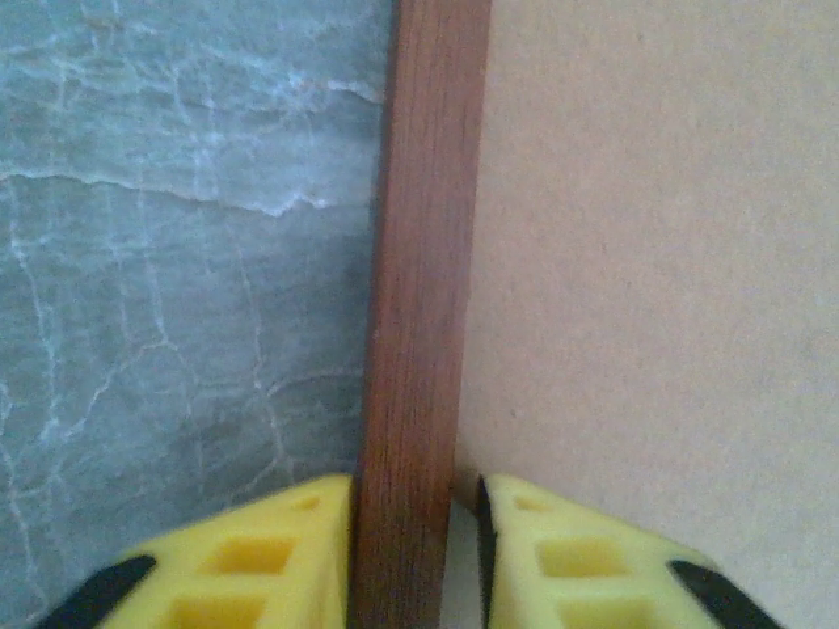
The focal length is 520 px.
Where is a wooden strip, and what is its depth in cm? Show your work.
Pixel: (438, 55)
Edge pixels: (371, 309), (465, 317)
Apparent size = sqrt((465 - 371)^2 + (317 - 309)^2) = 94 px
Real size ≈ 1.6 cm
Depth = focal length * real size / apparent size = 520 * 1.6 / 94 = 8.9 cm
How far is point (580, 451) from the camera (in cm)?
10.7
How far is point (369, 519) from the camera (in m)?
0.086
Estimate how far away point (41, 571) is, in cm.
9.0
